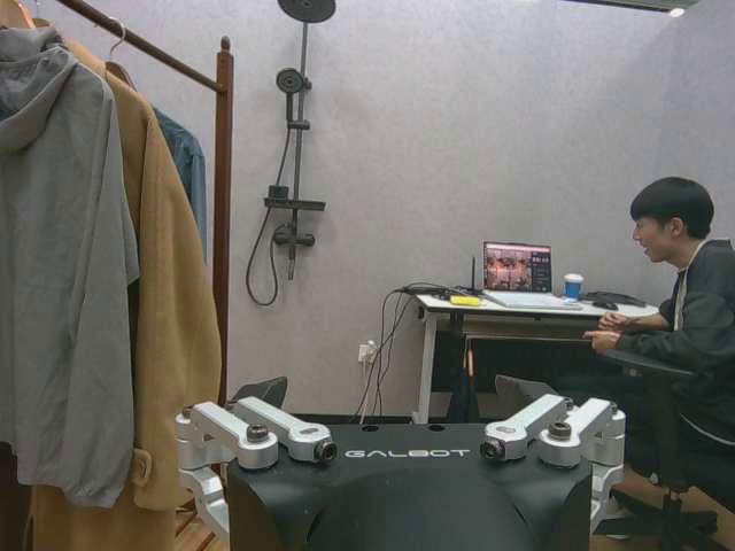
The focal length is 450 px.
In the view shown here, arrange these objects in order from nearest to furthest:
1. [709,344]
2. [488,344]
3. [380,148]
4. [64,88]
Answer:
[64,88] < [709,344] < [488,344] < [380,148]

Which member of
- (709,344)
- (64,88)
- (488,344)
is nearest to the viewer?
(64,88)

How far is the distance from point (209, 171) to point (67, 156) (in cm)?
152.2

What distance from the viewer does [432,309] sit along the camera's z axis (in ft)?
5.809

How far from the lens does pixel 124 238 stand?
2.218 ft

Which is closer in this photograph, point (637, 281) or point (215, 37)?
point (215, 37)

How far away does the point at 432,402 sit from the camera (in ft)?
7.243

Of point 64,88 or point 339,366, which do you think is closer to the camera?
point 64,88

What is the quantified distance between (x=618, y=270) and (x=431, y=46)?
1.491 m

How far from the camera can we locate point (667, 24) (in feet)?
7.355

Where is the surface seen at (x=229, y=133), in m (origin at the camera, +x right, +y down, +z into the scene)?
(-0.425, -0.441, 1.354)

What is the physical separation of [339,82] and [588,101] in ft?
4.083

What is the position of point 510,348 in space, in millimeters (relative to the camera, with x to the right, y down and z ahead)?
(584, 283, 1894)

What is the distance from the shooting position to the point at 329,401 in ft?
7.616

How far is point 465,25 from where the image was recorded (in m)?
2.152

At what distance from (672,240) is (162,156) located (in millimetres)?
1429

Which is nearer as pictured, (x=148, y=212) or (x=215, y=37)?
(x=148, y=212)

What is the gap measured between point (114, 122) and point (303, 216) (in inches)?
60.72

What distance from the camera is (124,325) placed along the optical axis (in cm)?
66.6

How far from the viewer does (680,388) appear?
132.1 centimetres

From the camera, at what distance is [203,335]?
2.588 ft

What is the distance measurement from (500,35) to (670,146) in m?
1.009

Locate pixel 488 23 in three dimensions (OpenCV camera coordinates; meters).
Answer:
(0.565, -1.235, 2.161)
